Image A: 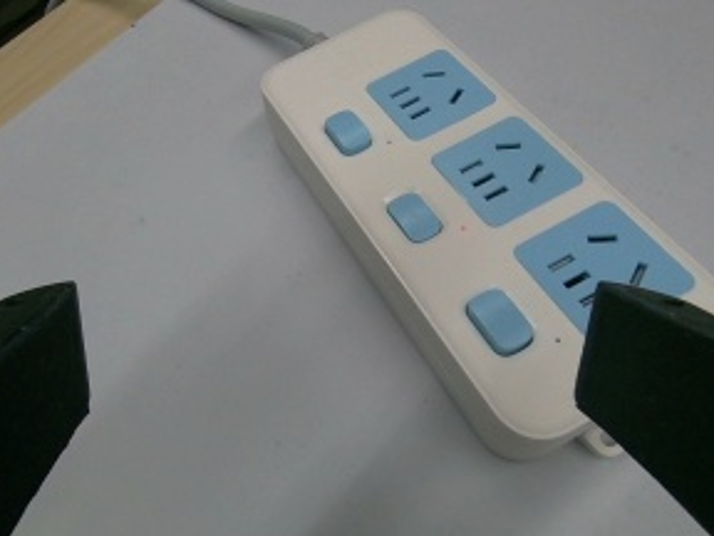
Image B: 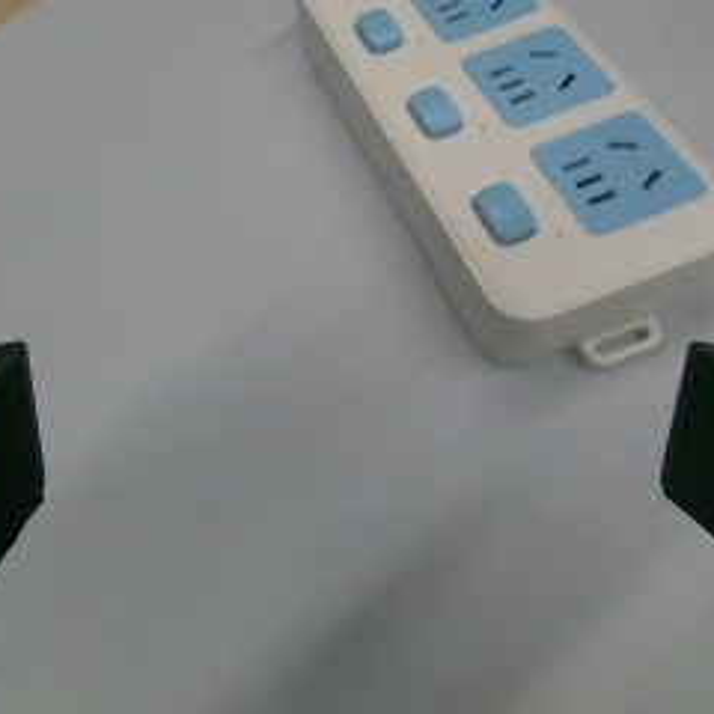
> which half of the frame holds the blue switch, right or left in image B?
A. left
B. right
B. right
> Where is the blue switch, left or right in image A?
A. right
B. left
A. right
